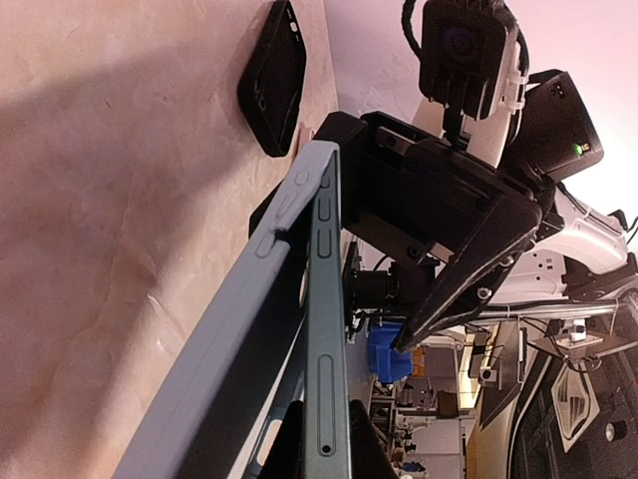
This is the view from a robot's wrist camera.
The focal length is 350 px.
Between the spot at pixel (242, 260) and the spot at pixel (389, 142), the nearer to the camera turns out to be the spot at pixel (242, 260).
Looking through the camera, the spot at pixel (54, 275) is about 8.9cm away.
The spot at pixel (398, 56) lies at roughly 54.5cm from the camera.
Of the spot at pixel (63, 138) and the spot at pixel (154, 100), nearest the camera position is the spot at pixel (63, 138).
